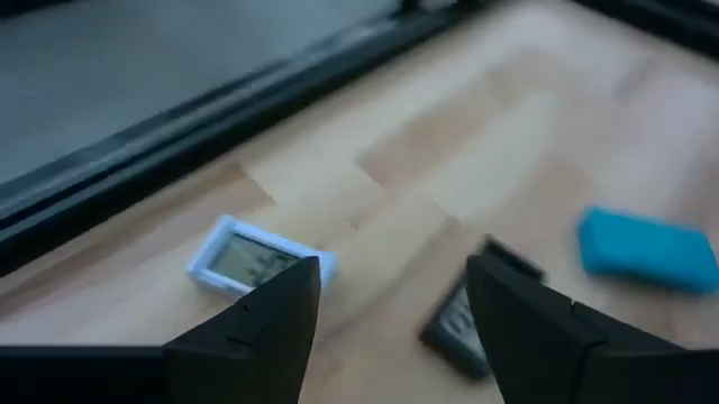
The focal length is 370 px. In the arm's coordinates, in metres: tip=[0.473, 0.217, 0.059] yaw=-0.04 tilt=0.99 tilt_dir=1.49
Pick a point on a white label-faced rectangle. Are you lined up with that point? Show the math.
White label-faced rectangle: at (253, 255)
Where the gripper would land if lowered straight down: (374, 340)
Gap right in the image ≈ -0.058 m
Gap up in the image ≈ 0.035 m
Image right, in the arm's axes = (cos(yaw), sin(yaw)) = (cos(-0.04), sin(-0.04)) = (0.999, -0.040)
Image up, in the arm's axes = (-sin(yaw), cos(yaw)) = (0.040, 0.999)
Move = gap right · image right + gap up · image up = -0.058 · (0.999, -0.040) + 0.035 · (0.040, 0.999) = (-0.057, 0.037) m
Goal = tip + move = (0.473, 0.217) + (-0.057, 0.037) = (0.416, 0.254) m
Distance to move = √((-0.057)² + 0.037²) = 0.068 m
Lined up (within 0.02 m)? 0.068 ≥ 0.02, so no
